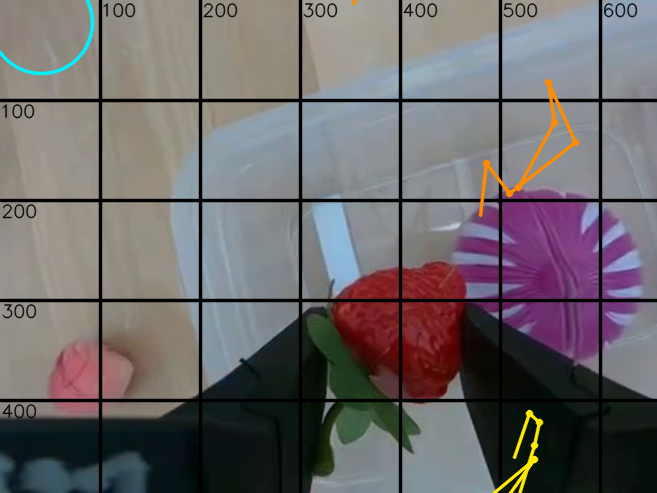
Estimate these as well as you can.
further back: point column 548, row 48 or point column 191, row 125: Point column 191, row 125
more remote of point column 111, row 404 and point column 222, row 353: Point column 111, row 404
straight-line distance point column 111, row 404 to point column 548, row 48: 8in
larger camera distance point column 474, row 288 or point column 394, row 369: Point column 474, row 288
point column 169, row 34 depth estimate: 8in
